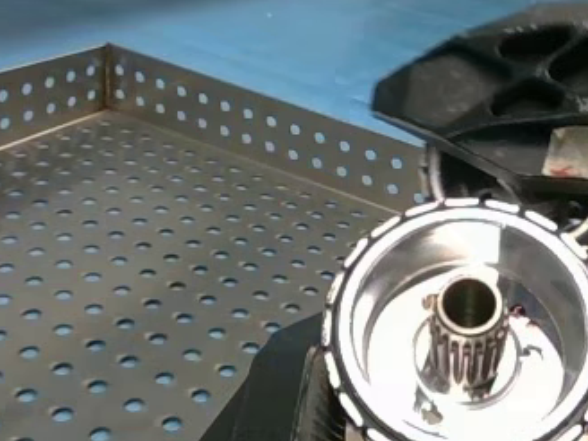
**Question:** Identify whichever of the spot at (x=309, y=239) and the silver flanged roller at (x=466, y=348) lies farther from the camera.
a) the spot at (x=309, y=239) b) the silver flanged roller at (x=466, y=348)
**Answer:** a

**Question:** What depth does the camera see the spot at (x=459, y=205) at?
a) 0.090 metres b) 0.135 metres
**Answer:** a

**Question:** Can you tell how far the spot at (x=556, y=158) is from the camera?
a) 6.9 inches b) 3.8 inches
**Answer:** b

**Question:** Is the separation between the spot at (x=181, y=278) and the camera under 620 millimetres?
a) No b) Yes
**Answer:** b

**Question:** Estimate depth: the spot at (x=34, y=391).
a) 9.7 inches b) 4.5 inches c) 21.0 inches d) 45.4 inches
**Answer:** a

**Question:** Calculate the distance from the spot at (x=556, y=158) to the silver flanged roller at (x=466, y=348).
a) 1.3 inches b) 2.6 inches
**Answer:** a

